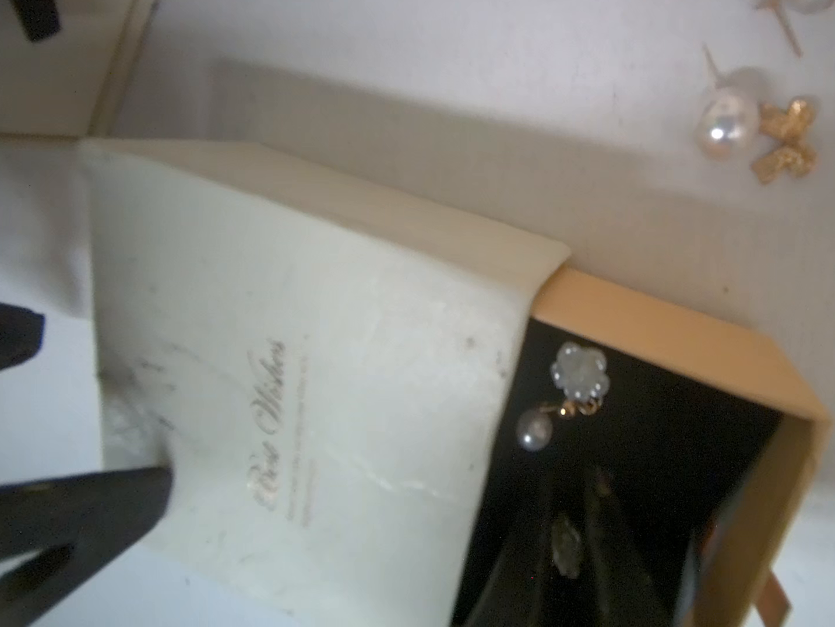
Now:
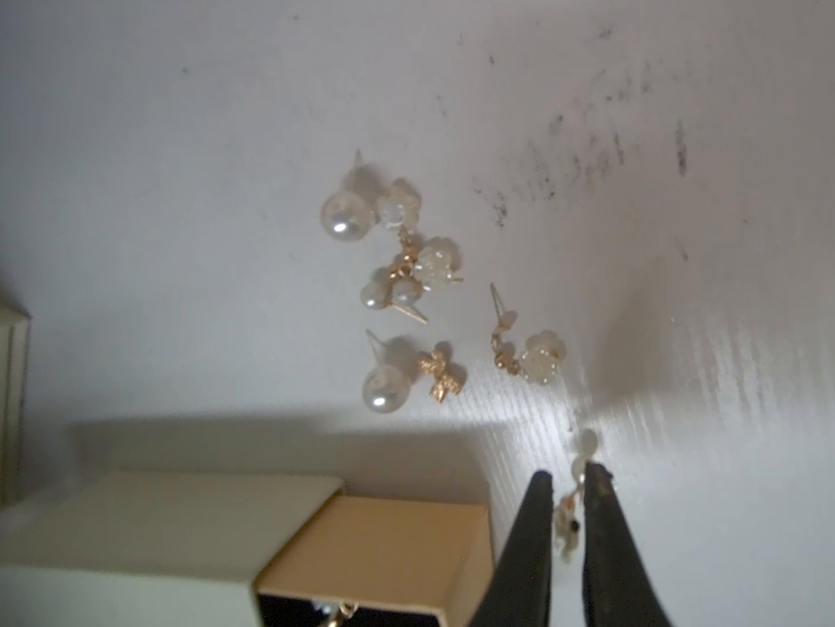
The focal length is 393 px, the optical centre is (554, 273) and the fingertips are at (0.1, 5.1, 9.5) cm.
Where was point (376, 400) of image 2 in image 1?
[714, 132]
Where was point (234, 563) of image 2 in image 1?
[501, 266]
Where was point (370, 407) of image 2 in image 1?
[699, 141]
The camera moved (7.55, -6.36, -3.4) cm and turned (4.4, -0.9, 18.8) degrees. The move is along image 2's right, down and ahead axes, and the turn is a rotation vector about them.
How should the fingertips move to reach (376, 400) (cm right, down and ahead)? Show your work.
Match in image 1: (714, 132)
Lens distortion: small
Without the rotation = (714, 132) rotated by (-4.4, 0.9, -18.8) degrees = (668, 121)
Disparity in x = 668 - 376 = 292 px
Pixels from centre = 668 - 554 = 114 px
Depth = (focal length * move right - pixels from centre * move ahead) / disparity = (393 * 7.55 - 114 * (-3.4)) / 292 = (2967.15 - (-387.6)) / 292 = 3354.75 / 292 = 11.5 cm
Right of the camera: about -5.2 cm
Down from the camera: about 3.5 cm
Offset = (right, down, depth) - fingertips = (-5.2, 3.5, 11.5) - (0.1, 5.1, 9.5) = (-5.3, -1.6, 2.0) cm
Between the fingers? no
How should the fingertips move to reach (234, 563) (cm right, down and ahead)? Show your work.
Match in image 1: (501, 266)
Lens distortion: small
Without the rotation = (501, 266) rotated by (-4.4, 0.9, -18.8) degrees = (512, 312)
Disparity in x = 512 - 234 = 278 px
Pixels from centre = 512 - 554 = -42 px
Depth = (focal length * move right - pixels from centre * move ahead) / disparity = (393 * 7.55 - (-42) * (-3.4)) / 278 = (2967.15 - 142.8) / 278 = 2824.35 / 278 = 10.2 cm
Right of the camera: about -8.4 cm
Down from the camera: about 7.1 cm
Offset = (right, down, depth) - fingertips = (-8.4, 7.1, 10.2) - (0.1, 5.1, 9.5) = (-8.5, 2.0, 0.7) cm
Between the fingers? no
